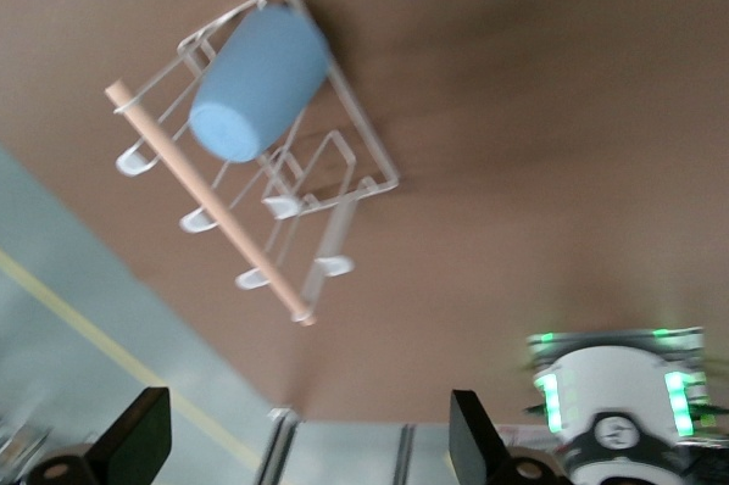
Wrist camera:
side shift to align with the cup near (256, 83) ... left by 5.0 cm
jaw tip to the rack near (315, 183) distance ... 39.9 cm
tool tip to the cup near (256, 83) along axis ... 17.7 cm
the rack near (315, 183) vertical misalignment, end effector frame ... up by 6.9 cm
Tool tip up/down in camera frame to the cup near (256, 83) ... up
